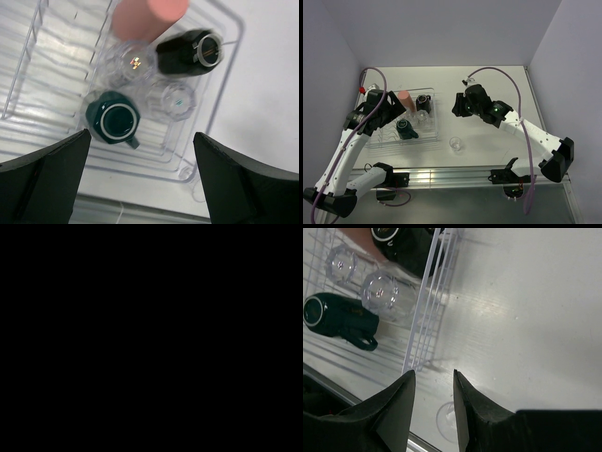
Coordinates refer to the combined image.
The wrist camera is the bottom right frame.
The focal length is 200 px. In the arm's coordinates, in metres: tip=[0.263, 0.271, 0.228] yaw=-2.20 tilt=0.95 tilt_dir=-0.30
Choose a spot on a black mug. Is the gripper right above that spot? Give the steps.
Black mug: at (408, 243)
Going straight down, the gripper lands at: (491, 361)
Error right in the picture ≈ -0.092 m
Error up in the picture ≈ 0.167 m
Picture right, in the arm's axes = (cos(yaw), sin(yaw)) = (cos(-2.20), sin(-2.20)) = (-0.589, -0.808)
Picture up, in the arm's axes = (-sin(yaw), cos(yaw)) = (0.808, -0.589)
Move = error right × picture right + error up × picture up = -0.092 × (-0.589, -0.808) + 0.167 × (0.808, -0.589) = (0.189, -0.024) m
New position = tip + move = (0.263, 0.271) + (0.189, -0.024) = (0.452, 0.247) m
Distance to move = √(0.189² + (-0.024)²) = 0.191 m
Lined up (within 0.02 m)? 0.191 ≥ 0.02, so no
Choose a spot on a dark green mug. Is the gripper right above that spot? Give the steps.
Dark green mug: at (338, 321)
Going straight down, the gripper lands at: (491, 361)
Error right in the picture ≈ -0.222 m
Error up in the picture ≈ 0.066 m
Picture right, in the arm's axes = (cos(yaw), sin(yaw)) = (cos(-2.20), sin(-2.20)) = (-0.589, -0.808)
Picture up, in the arm's axes = (-sin(yaw), cos(yaw)) = (0.808, -0.589)
Move = error right × picture right + error up × picture up = -0.222 × (-0.589, -0.808) + 0.066 × (0.808, -0.589) = (0.184, 0.141) m
New position = tip + move = (0.263, 0.271) + (0.184, 0.141) = (0.447, 0.412) m
Distance to move = √(0.184² + 0.141²) = 0.232 m
Lined up (within 0.02 m)? 0.232 ≥ 0.02, so no
